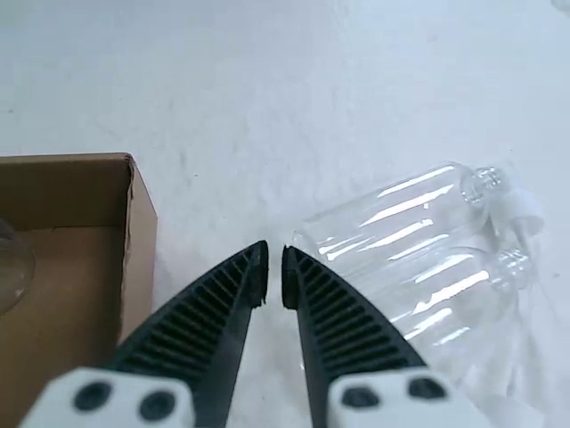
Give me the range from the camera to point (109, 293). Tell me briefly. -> Roughly 197mm.
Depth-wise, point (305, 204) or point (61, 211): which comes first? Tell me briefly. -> Point (61, 211) is the nearer one.
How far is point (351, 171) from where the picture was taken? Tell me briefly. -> It's 246mm away.
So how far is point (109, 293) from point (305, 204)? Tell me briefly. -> Somewhere around 112mm.
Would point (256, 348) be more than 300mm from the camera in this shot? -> No.
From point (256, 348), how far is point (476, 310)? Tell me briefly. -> I'd say 111mm.
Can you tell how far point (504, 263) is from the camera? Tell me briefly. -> Approximately 216mm.
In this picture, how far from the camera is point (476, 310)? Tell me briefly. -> About 202mm from the camera.
